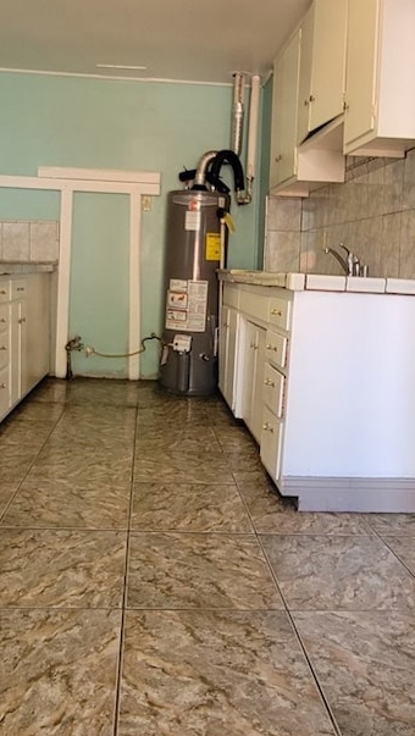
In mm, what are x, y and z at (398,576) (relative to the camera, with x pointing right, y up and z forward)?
(546, -588, 1751)

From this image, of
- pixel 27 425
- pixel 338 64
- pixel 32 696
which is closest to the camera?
pixel 32 696

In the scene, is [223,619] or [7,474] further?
[7,474]

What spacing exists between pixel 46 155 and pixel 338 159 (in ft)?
7.23

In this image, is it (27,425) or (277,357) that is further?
(27,425)

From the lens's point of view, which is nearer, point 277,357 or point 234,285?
point 277,357

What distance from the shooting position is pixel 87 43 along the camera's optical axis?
3474mm

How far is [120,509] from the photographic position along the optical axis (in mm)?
2096

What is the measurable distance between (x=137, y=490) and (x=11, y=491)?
47cm

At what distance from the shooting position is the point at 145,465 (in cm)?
255

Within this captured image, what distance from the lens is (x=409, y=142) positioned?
2229 millimetres

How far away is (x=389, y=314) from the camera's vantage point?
2.10 m

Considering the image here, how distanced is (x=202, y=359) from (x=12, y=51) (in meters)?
2.43

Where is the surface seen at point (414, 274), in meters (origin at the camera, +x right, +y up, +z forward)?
(0.83, 0.39, 2.32)

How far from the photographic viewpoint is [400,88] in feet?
6.64

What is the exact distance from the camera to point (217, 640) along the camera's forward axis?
4.62ft

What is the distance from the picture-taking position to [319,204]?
369 centimetres

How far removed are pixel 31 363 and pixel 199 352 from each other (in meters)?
1.11

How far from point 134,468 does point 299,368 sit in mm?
865

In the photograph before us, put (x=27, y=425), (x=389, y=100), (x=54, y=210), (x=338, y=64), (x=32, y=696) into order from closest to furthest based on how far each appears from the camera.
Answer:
(x=32, y=696)
(x=389, y=100)
(x=338, y=64)
(x=27, y=425)
(x=54, y=210)

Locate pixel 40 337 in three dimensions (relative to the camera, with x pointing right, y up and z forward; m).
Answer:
(-1.12, 0.22, 3.87)

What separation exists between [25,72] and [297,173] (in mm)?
2292

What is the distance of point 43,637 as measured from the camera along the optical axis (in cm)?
138
